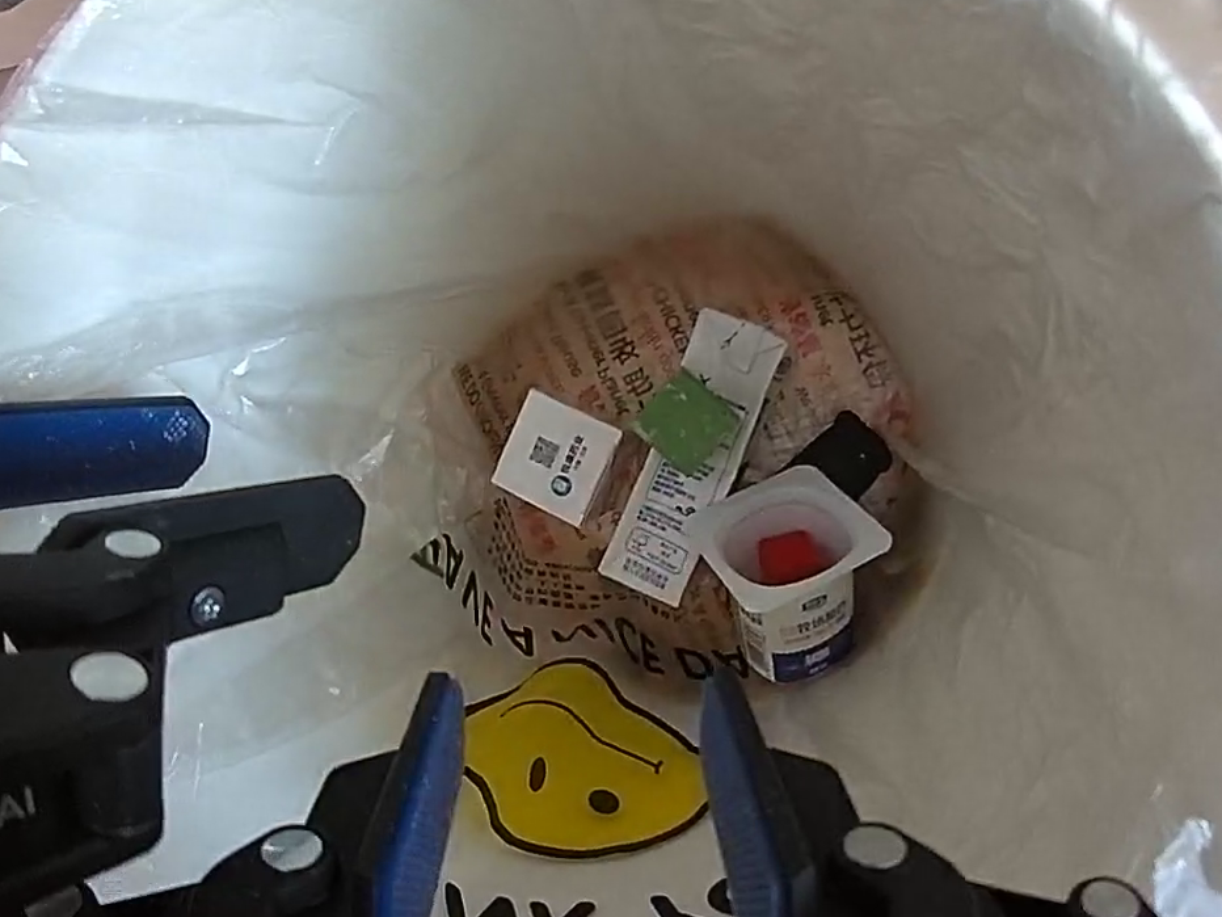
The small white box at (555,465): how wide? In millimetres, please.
Probably around 42 mm.
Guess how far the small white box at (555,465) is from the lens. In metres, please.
The depth is 0.324 m.
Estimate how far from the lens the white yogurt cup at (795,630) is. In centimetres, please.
Estimated at 28.6 cm.
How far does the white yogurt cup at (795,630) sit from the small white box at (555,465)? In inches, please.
Straight line: 4.5 in.
